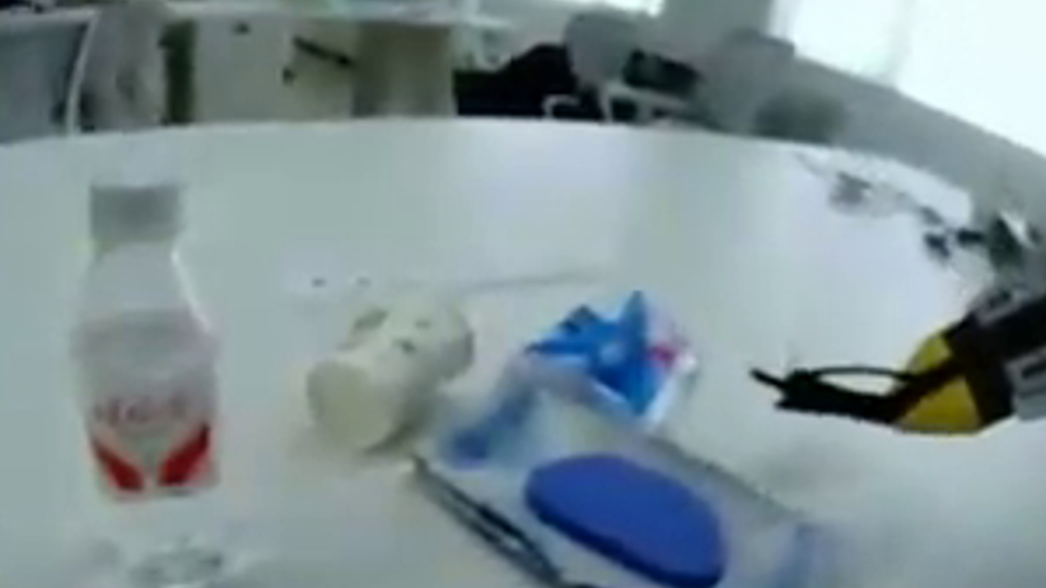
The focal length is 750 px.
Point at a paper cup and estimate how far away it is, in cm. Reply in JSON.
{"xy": [390, 369], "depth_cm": 38.7}
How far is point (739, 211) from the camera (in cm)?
95.6
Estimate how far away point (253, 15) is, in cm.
281.2
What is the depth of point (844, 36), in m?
2.353
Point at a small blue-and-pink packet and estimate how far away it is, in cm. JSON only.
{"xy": [617, 348], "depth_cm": 50.0}
